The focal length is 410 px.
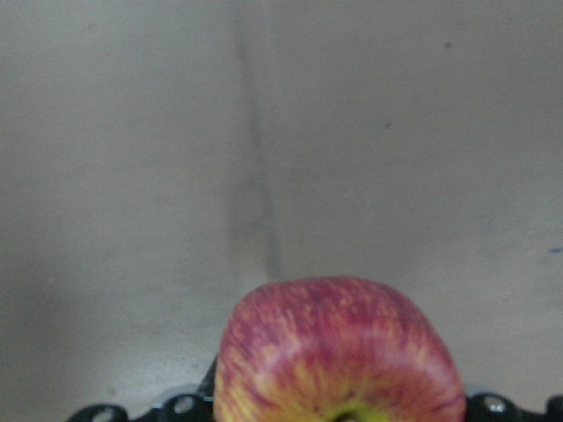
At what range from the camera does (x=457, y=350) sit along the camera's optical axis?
23.8 centimetres

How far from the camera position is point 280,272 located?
233 millimetres

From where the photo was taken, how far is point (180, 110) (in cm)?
23.0

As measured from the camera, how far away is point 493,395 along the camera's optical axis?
11.0 cm

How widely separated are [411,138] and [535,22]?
0.336 feet

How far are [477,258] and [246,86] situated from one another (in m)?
0.166

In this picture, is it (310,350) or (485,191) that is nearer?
(310,350)

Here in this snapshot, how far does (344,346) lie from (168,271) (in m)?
0.150

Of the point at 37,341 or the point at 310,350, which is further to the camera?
the point at 37,341

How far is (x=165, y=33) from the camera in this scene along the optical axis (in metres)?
0.229

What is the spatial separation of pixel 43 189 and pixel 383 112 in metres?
0.197

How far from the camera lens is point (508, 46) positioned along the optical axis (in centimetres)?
23.9

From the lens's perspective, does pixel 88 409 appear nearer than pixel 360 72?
Yes

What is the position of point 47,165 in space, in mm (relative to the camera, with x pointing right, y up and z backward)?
(-131, 26, -226)

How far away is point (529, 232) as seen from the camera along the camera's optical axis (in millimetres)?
240

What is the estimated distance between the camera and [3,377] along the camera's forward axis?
8.89 inches

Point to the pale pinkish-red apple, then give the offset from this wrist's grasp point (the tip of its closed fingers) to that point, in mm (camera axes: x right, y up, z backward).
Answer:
[339, 351], offset (2, 23, 59)

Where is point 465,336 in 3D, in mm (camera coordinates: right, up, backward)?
(107, -73, -239)
